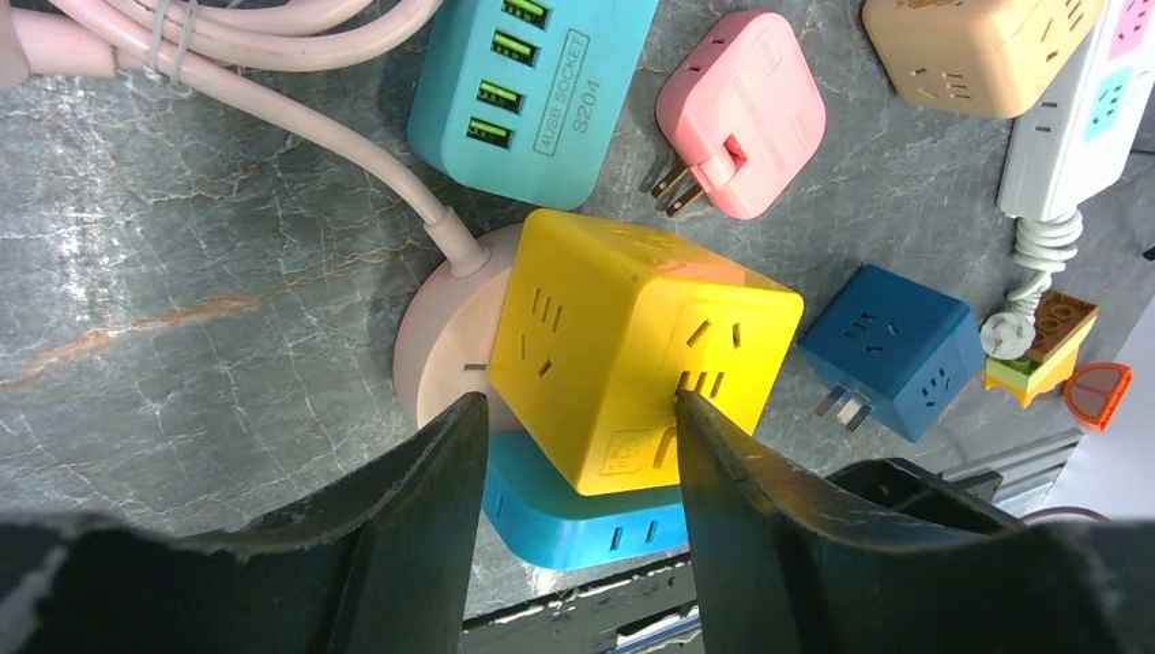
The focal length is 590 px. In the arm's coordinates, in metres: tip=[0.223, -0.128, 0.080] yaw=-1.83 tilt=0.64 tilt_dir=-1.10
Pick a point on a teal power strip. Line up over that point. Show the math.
Teal power strip: at (531, 60)
Going straight down, the gripper lands at: (579, 402)
Gap right in the image ≈ 0.012 m (measured parallel to the ground, though from here the point appears left of the landing spot)
Gap up in the image ≈ 0.078 m
Image right, in the arm's axes = (cos(yaw), sin(yaw)) = (cos(-1.83), sin(-1.83)) = (-0.256, -0.967)
Image up, in the arm's axes = (-sin(yaw), cos(yaw)) = (0.967, -0.256)
Move = gap right × image right + gap up × image up = 0.012 × (-0.256, -0.967) + 0.078 × (0.967, -0.256) = (0.072, -0.032) m
New position = tip + move = (0.223, -0.128) + (0.072, -0.032) = (0.295, -0.160) m
Length of the move = √(0.072² + (-0.032)²) = 0.079 m
Lined up before moving (within 0.02 m)? 0.079 ≥ 0.02, so no
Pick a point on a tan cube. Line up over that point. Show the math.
Tan cube: at (975, 53)
Going straight down, the gripper lands at: (579, 402)
Gap right in the image ≈ 0.178 m
Gap up in the image ≈ 0.077 m
Image right, in the arm's axes = (cos(yaw), sin(yaw)) = (cos(-1.83), sin(-1.83)) = (-0.256, -0.967)
Image up, in the arm's axes = (-sin(yaw), cos(yaw)) = (0.967, -0.256)
Move = gap right × image right + gap up × image up = 0.178 × (-0.256, -0.967) + 0.077 × (0.967, -0.256) = (0.029, -0.192) m
New position = tip + move = (0.223, -0.128) + (0.029, -0.192) = (0.252, -0.320) m
Length of the move = √(0.029² + (-0.192)²) = 0.194 m
Lined up before moving (within 0.02 m)? 0.194 ≥ 0.02, so no
